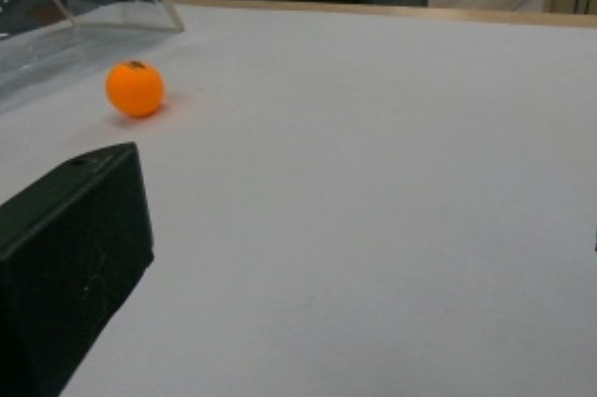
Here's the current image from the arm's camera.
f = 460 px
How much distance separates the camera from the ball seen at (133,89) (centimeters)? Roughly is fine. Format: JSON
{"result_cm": 32}
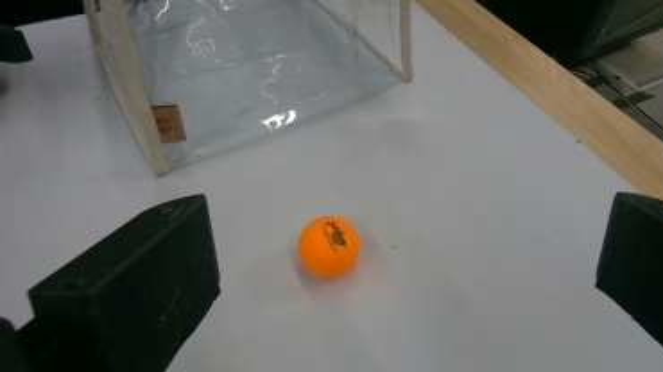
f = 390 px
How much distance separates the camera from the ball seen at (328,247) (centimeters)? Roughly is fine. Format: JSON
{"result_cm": 24}
